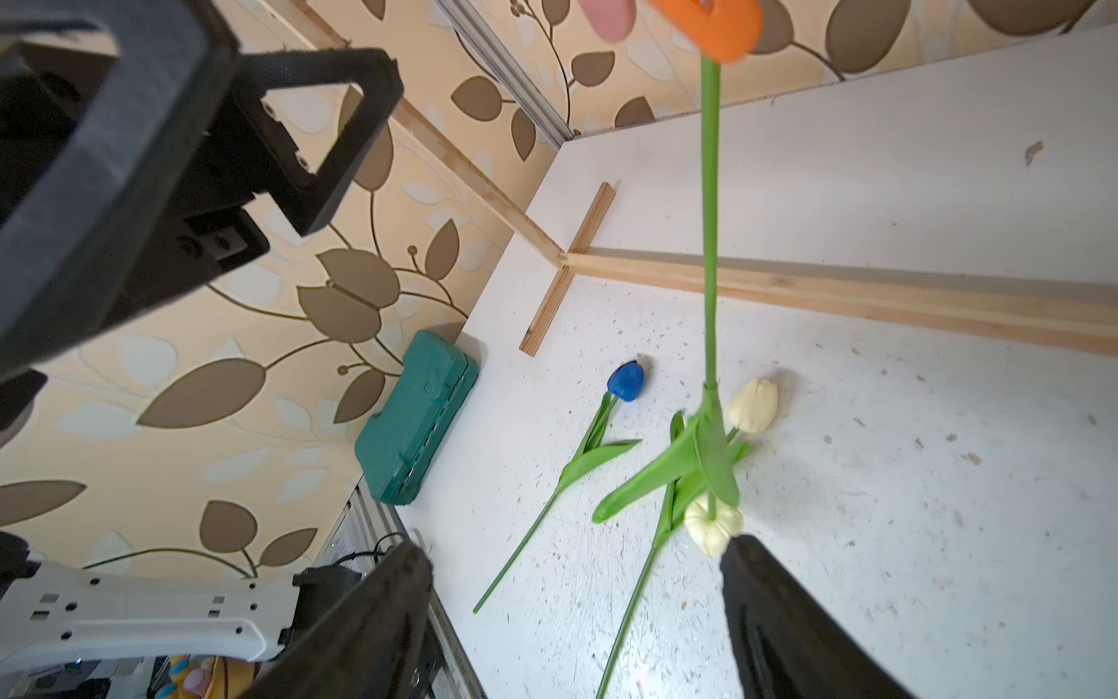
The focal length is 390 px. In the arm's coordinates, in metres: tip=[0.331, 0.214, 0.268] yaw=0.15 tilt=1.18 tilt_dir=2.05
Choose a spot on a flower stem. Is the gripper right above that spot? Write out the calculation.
Flower stem: pixel (553, 493)
Spot straight below the gripper: (811, 607)
Offset right in the picture: about -0.227 m
Offset up in the picture: about 0.104 m
Picture right, in the arm's axes = (cos(yaw), sin(yaw)) = (cos(0.15), sin(0.15)) = (0.989, 0.149)
Picture up, in the arm's axes = (-sin(yaw), cos(yaw)) = (-0.149, 0.989)
Move = offset right * picture right + offset up * picture up = -0.227 * (0.989, 0.149) + 0.104 * (-0.149, 0.989) = (-0.240, 0.069) m
Goal = tip + move = (0.331, 0.214) + (-0.240, 0.069) = (0.091, 0.283) m
Length of the move = sqrt((-0.240)^2 + 0.069^2) = 0.250 m
Lined up (within 0.02 m)? 0.250 >= 0.02, so no
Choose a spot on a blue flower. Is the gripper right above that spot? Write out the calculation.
Blue flower: pixel (626, 382)
Spot straight below the gripper: (811, 607)
Offset right in the picture: about -0.109 m
Offset up in the picture: about 0.184 m
Picture right, in the arm's axes = (cos(yaw), sin(yaw)) = (cos(0.15), sin(0.15)) = (0.989, 0.149)
Picture up, in the arm's axes = (-sin(yaw), cos(yaw)) = (-0.149, 0.989)
Move = offset right * picture right + offset up * picture up = -0.109 * (0.989, 0.149) + 0.184 * (-0.149, 0.989) = (-0.135, 0.166) m
Goal = tip + move = (0.331, 0.214) + (-0.135, 0.166) = (0.196, 0.380) m
Length of the move = sqrt((-0.135)^2 + 0.166^2) = 0.214 m
Lined up (within 0.02 m)? 0.214 >= 0.02, so no
